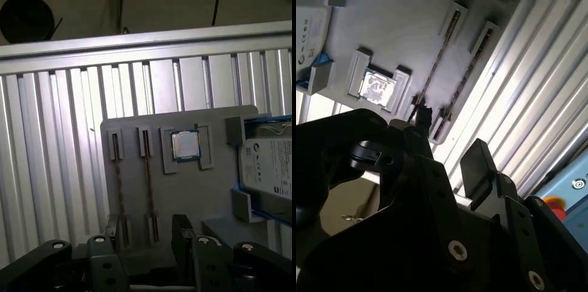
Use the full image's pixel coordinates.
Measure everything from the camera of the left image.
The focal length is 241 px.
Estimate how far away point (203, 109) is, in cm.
30.8
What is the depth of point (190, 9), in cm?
109.8
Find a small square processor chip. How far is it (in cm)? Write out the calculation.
Position in the image: (185, 145)
Edges: (184, 132), (186, 159)
Apparent size = sqrt((186 - 184)**2 + (159 - 132)**2) = 27 px
True size ~ 3.5 cm
Depth = focal length * true size / apparent size = 241 * 3.5 / 27 = 31.2 cm
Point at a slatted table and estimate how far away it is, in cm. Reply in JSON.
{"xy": [41, 153], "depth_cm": 30.4}
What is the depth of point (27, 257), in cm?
9.5
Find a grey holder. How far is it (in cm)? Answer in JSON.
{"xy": [205, 195], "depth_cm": 31.1}
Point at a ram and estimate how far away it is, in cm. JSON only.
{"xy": [148, 183], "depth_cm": 30.4}
